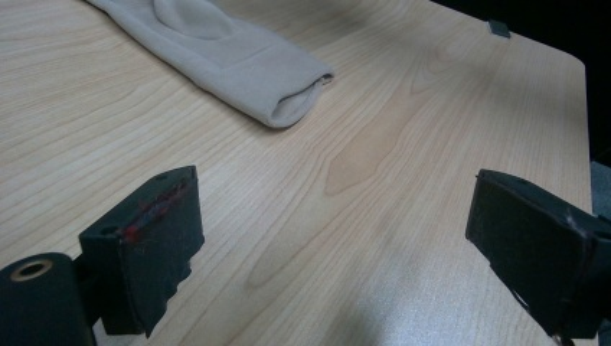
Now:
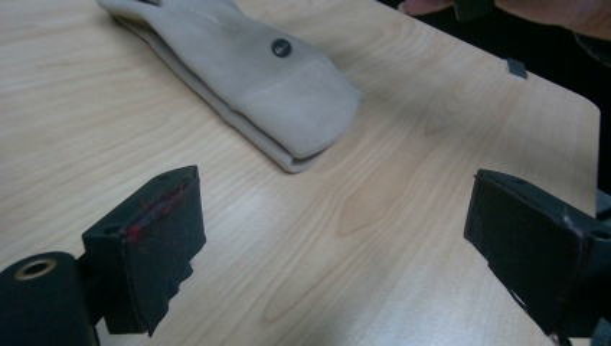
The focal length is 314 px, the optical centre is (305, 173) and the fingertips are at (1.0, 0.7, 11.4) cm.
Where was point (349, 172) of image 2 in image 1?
[334, 132]
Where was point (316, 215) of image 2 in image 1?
[301, 176]
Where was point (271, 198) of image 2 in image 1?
[251, 162]
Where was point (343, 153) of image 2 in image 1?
[327, 114]
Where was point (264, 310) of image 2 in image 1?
[249, 275]
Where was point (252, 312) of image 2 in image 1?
[236, 277]
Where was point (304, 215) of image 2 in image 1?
[288, 177]
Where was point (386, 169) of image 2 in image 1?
[373, 128]
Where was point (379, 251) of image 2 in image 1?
[371, 208]
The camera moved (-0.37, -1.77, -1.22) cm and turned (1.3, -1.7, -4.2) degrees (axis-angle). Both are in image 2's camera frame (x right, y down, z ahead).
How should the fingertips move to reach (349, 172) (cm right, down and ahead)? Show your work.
Match in image 1: (334, 132)
Lens distortion: small
Corrected for the turn = (334, 132) rotated by (-1.3, 1.7, 4.2) degrees = (346, 142)
Disparity in y = 142 - 172 = -30 px
Pixels from centre = 142 - 173 = -31 px
Depth = (focal length · move down - pixels from centre · move ahead) / disparity = (314 · (-1.77) - (-31) · (-1.22)) / (-30) = (-555.78 - 37.82) / (-30) = -593.6 / (-30) = 19.8 cm
Right of the camera = (x - centre x) · depth / focal length = (349 - 305) · 19.8 / 314 = 2.8 cm
Down from the camera = (y - centre y) · depth / focal length = (172 - 173) · 19.8 / 314 = -0.1 cm
Offset = (right, down, depth) - fingertips = (2.8, -0.1, 19.8) - (1.0, 0.7, 11.4) = (1.8, -0.8, 8.4) cm
Between the fingers? no
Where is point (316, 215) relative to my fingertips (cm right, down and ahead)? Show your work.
Match in image 1: (301, 176)
Lens distortion: small
Corrected for the turn = (301, 176) rotated by (-1.3, 1.7, 4.2) degrees = (310, 183)
Disparity in y = 183 - 215 = -32 px
Pixels from centre = 183 - 173 = 10 px
Depth = (focal length · move down - pixels from centre · move ahead) / disparity = (314 · (-1.77) - 10 · (-1.22)) / (-32) = (-555.78 - (-12.2)) / (-32) = -543.58 / (-32) = 17.0 cm
Right of the camera = (x - centre x) · depth / focal length = (316 - 305) · 17.0 / 314 = 0.6 cm
Down from the camera = (y - centre y) · depth / focal length = (215 - 173) · 17.0 / 314 = 2.3 cm
Offset = (right, down, depth) - fingertips = (0.6, 2.3, 17.0) - (1.0, 0.7, 11.4) = (-0.4, 1.6, 5.6) cm
Between the fingers? no
